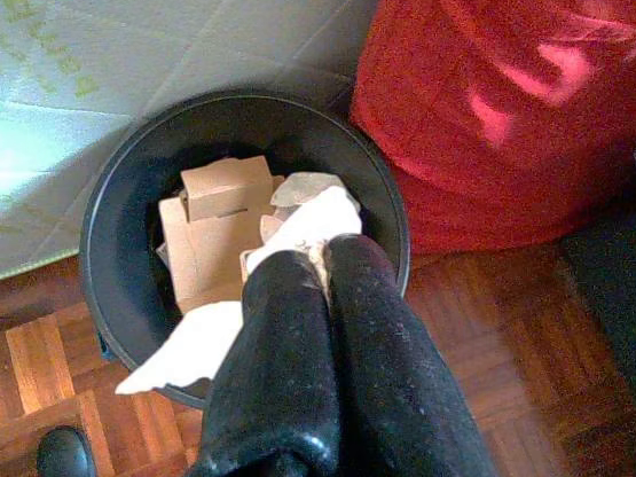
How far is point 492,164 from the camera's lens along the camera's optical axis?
404 mm

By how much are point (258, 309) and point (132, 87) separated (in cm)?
37.4

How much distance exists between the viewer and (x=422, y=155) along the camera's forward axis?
0.407 meters

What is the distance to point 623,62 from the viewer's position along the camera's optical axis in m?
0.286

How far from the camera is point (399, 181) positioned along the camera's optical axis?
0.461 m

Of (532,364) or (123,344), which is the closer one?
(123,344)

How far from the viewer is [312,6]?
1.253 ft

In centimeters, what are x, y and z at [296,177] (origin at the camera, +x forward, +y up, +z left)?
(51.1, 6.7, 2.4)

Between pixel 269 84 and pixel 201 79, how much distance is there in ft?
0.270

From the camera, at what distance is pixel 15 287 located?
2.210ft

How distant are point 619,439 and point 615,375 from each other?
0.087 m

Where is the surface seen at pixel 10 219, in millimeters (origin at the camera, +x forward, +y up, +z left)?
(511, 21, 343)

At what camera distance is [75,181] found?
0.496 m

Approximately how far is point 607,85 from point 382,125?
0.167 meters

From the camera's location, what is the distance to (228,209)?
0.528 meters

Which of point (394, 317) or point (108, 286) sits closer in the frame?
point (394, 317)

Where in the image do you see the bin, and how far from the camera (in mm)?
(118,205), 456 mm

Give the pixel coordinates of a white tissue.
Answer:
[191,349]

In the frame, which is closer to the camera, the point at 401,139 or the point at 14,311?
the point at 401,139
